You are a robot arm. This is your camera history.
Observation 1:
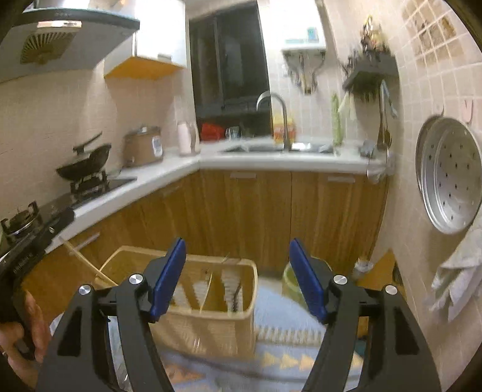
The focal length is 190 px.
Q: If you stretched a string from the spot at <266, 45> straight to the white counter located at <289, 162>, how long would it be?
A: 105.7 cm
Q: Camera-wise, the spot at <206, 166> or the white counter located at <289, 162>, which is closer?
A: the white counter located at <289, 162>
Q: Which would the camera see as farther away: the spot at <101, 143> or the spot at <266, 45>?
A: the spot at <266, 45>
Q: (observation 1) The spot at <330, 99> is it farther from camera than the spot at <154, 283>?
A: yes
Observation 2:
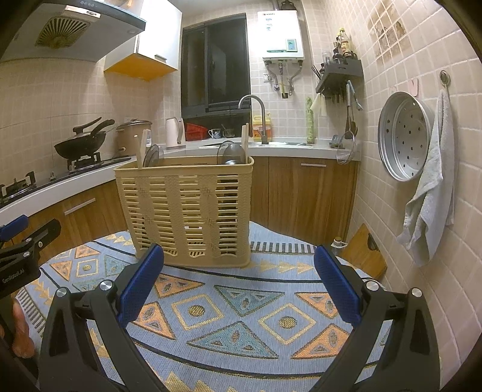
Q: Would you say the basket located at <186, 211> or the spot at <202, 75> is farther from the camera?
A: the spot at <202, 75>
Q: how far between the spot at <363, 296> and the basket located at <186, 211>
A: 20.4 cm
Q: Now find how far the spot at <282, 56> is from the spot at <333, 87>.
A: 54.0 cm
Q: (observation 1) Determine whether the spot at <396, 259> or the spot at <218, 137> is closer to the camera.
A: the spot at <396, 259>
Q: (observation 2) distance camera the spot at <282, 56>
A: 113.3 cm
